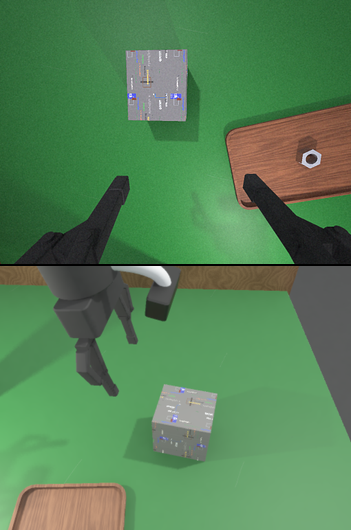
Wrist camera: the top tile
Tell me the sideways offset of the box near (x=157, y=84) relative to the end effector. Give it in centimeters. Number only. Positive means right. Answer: -3.1
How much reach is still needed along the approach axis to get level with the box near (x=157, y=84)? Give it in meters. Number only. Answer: 0.138
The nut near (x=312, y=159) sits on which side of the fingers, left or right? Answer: right
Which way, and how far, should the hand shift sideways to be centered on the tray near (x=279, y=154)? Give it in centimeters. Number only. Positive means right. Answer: +20.3
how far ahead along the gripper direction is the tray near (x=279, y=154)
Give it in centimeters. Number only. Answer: 18.2
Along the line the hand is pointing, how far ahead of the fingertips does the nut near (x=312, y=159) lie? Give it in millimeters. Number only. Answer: 168
